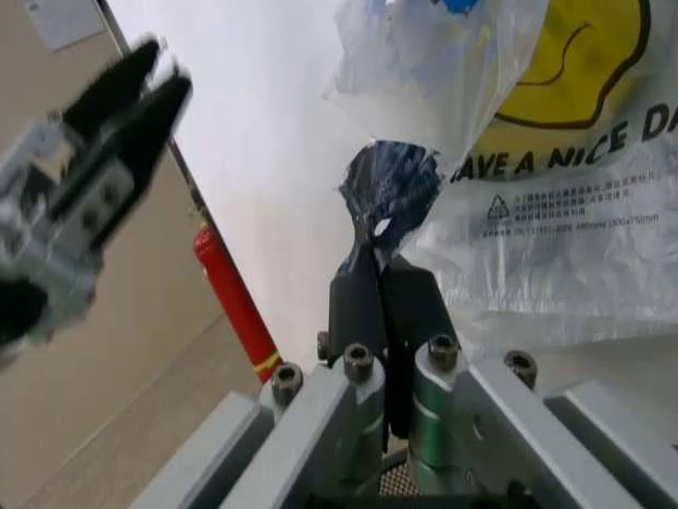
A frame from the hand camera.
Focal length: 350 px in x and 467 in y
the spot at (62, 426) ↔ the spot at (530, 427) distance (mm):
2335
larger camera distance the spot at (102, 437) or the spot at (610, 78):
spot at (102, 437)
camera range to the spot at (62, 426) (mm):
1777
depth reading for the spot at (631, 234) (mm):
260
